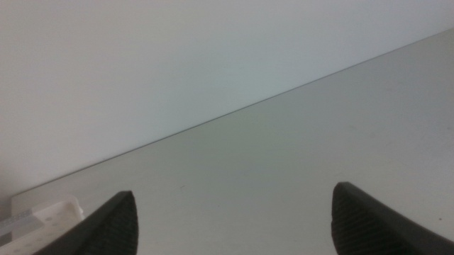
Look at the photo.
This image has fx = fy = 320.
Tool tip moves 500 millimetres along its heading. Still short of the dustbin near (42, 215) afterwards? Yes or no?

no

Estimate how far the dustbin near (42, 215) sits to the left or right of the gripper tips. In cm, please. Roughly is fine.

24 centimetres to the left

